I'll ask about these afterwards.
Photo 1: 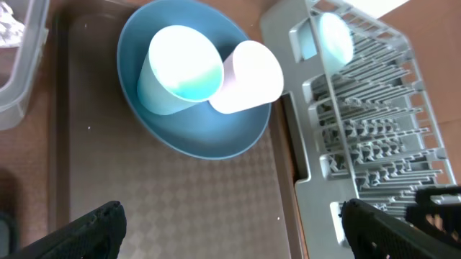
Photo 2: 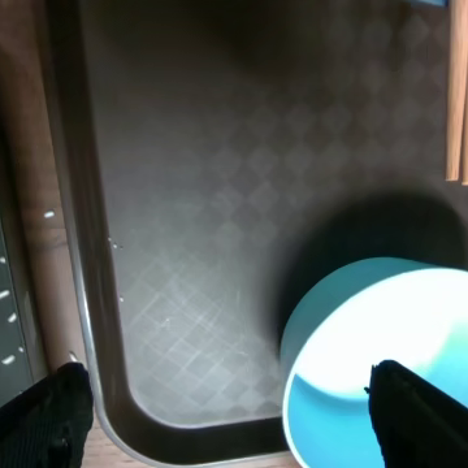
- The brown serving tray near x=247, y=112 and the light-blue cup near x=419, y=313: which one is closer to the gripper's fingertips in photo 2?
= brown serving tray
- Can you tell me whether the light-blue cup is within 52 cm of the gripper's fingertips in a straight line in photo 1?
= Yes
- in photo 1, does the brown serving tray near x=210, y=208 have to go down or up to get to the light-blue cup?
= up
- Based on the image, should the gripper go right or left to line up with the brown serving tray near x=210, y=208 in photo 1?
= left
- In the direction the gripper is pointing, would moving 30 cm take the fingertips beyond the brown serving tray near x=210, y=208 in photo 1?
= Yes
